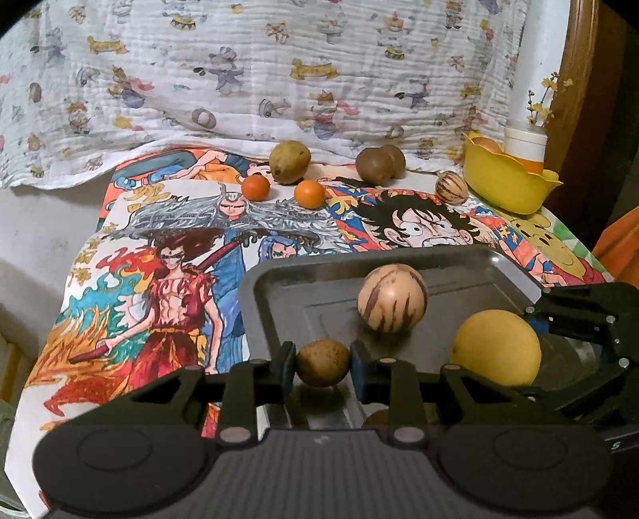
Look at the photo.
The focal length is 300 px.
Along the viewing direction, how far away is the striped fruit at 393,298 (inches)?
Approximately 7.4 inches
Measure the width of the striped fruit at 393,298 from the image. (in inches)
Approximately 1.9 inches
If I drew a straight line from the patterned white cloth at 114,102 to the yellow bowl at 500,179, how long would it be (inches)?
Approximately 24.6 inches
Let me know the depth of the patterned white cloth. (in inches)
Approximately 11.7 inches
